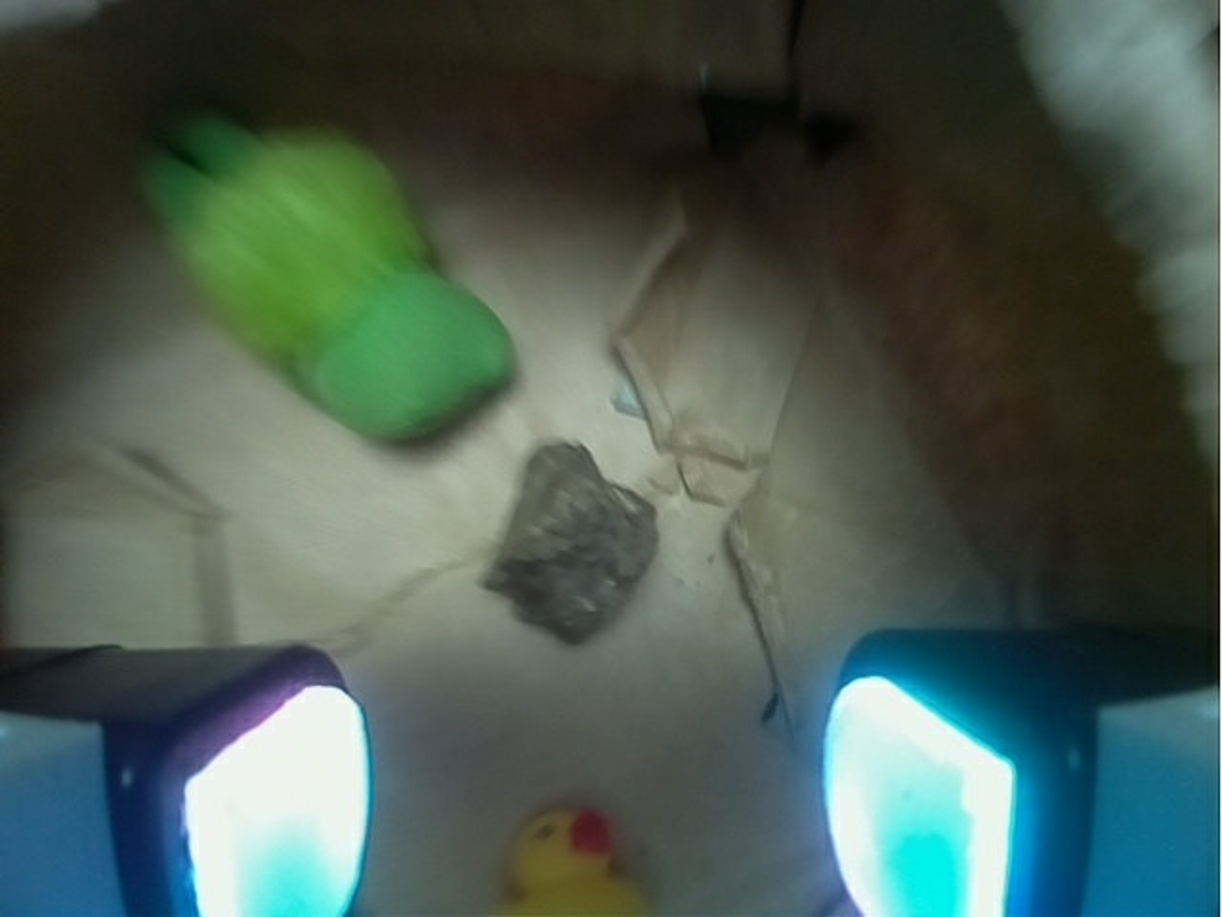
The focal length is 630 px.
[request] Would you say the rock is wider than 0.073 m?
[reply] no
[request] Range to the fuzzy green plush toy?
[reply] 0.109 m
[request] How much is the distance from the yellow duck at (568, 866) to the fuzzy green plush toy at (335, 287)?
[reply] 0.117 m
